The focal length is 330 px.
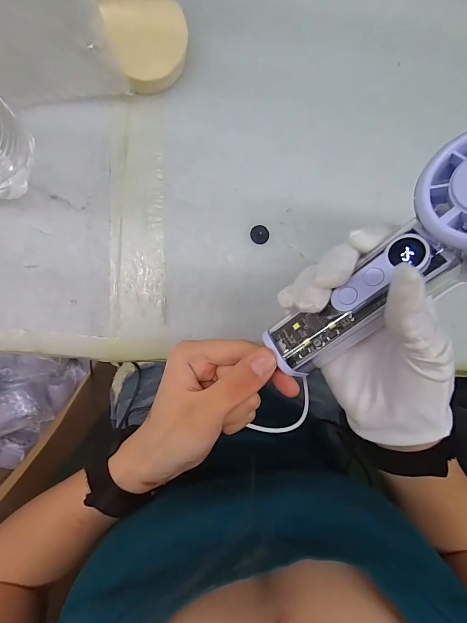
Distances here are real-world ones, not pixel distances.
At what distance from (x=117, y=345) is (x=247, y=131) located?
0.20 m

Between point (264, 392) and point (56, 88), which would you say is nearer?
point (56, 88)

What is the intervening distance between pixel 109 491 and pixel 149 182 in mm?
225

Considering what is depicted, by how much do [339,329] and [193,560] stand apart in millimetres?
150

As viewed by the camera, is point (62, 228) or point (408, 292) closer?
point (408, 292)

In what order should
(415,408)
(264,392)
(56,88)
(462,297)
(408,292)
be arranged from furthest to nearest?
(264,392) > (462,297) > (56,88) > (415,408) > (408,292)

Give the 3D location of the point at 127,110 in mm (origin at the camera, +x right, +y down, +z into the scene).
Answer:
(-81, -154, 256)

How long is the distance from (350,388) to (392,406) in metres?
0.03

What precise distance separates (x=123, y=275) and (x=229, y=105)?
15.7 centimetres

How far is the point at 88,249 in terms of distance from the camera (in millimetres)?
255

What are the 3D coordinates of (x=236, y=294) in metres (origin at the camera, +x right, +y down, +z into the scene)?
(0.002, -0.014, 0.270)

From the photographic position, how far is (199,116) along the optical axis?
0.26m

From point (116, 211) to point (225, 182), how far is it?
0.290 ft

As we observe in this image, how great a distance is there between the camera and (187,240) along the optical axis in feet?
0.87

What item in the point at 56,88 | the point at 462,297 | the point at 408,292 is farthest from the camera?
the point at 462,297

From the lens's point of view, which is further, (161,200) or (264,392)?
(264,392)

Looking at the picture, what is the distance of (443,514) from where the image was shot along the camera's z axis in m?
0.24

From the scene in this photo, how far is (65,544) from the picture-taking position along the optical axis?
22.5cm

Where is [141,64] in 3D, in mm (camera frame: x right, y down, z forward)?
(-64, -173, 234)

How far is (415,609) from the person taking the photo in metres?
0.16

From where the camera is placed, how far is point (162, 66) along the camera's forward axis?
0.24 metres

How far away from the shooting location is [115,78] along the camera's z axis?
0.23 m

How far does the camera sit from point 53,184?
0.25 metres
